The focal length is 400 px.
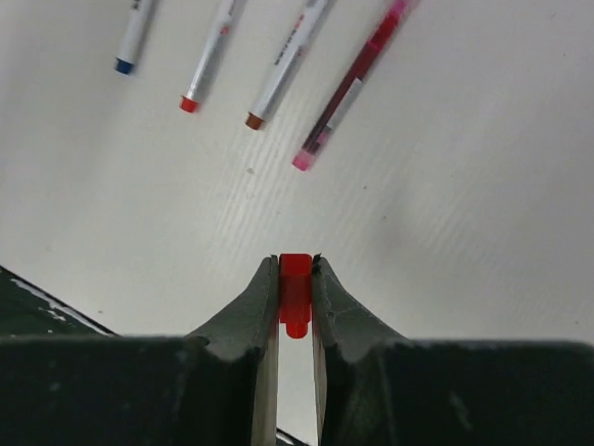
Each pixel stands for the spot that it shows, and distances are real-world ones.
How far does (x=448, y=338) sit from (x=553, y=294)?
0.202 feet

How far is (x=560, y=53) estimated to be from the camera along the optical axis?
19.4 cm

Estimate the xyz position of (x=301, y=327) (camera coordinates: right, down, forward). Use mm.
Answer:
(2, 39, 151)

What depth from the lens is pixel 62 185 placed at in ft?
0.903

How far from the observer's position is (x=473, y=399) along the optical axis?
32 millimetres

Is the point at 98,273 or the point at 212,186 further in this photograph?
the point at 98,273

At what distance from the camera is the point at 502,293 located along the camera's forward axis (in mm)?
221

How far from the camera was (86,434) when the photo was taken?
0.030m

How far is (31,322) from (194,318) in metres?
0.135

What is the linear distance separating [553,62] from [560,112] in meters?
0.025

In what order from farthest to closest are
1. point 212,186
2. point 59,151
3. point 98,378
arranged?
point 59,151 → point 212,186 → point 98,378

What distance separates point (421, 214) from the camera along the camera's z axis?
0.734ft

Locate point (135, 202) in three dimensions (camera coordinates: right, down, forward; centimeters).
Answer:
(-10.7, -1.4, 26.4)

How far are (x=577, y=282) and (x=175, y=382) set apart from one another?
0.240m

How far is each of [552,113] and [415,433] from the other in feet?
0.723

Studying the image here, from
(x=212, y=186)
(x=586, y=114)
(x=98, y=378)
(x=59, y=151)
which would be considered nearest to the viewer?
(x=98, y=378)

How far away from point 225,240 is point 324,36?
0.441 feet

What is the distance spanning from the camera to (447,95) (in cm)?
21.0

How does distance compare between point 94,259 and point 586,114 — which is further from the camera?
point 94,259

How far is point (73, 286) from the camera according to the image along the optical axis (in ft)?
0.949

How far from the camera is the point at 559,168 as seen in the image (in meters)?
0.203

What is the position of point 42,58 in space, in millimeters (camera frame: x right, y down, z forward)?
(-168, -108, 261)

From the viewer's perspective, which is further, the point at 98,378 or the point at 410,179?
the point at 410,179
